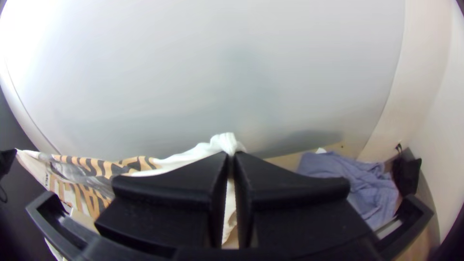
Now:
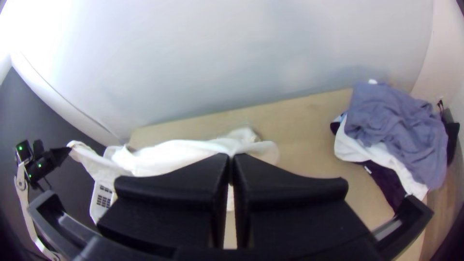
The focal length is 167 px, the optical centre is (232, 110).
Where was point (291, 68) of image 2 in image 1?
[243, 134]
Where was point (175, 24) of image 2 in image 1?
[139, 80]
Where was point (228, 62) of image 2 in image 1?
[184, 124]
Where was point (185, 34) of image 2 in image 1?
[147, 91]
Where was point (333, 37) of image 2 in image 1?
[288, 107]
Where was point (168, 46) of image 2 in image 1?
[130, 98]
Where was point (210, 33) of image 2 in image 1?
[171, 95]
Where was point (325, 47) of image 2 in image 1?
[278, 116]
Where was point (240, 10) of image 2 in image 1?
[202, 78]
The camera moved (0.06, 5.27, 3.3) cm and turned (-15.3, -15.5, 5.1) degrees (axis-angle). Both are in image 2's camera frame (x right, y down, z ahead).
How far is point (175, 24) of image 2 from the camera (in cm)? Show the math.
In image 1: (139, 80)
Lens distortion: too large to triangulate
Estimated depth ≈ 36.6 cm
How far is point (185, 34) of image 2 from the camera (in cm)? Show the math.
In image 1: (147, 91)
Lens distortion: too large to triangulate
Estimated depth ≈ 39.1 cm
